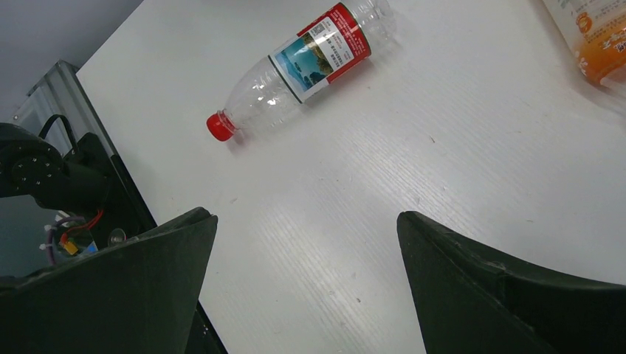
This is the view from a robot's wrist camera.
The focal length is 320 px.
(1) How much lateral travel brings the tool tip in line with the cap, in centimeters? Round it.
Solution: Estimate: 10 cm left.
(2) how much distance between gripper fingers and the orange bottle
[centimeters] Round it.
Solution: 28 cm.
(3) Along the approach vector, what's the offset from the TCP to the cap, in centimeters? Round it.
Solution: 19 cm from the fingertips.
